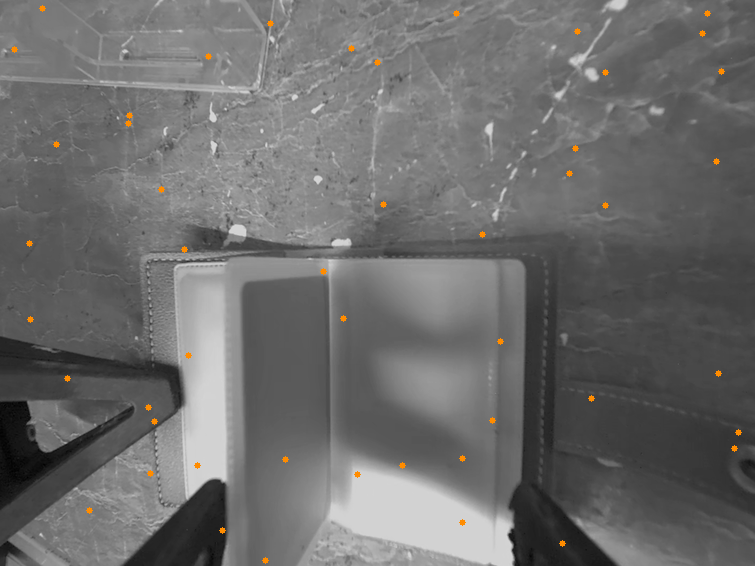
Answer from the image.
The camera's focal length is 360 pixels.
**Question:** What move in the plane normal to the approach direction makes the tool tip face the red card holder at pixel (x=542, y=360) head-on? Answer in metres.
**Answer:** right by 0.054, up by 0.020

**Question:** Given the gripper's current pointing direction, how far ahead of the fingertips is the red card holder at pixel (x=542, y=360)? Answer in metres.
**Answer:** 0.028

